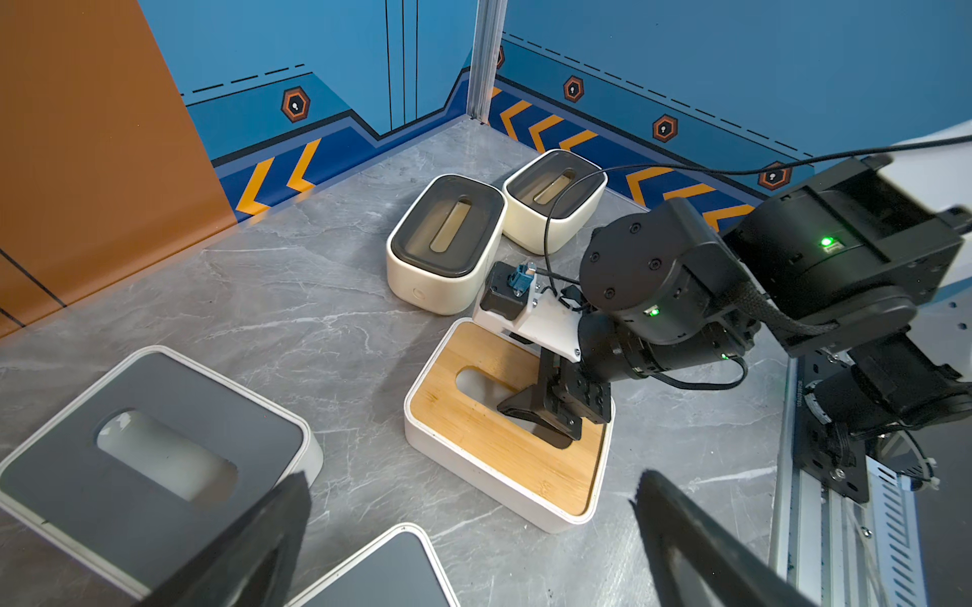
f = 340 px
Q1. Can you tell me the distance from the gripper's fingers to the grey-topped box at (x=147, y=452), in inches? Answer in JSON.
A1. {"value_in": 11.8}

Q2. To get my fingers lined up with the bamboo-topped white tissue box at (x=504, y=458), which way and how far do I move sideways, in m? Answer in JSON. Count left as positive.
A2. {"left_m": -0.025}

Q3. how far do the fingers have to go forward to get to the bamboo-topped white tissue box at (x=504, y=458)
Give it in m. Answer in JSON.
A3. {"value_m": 0.137}

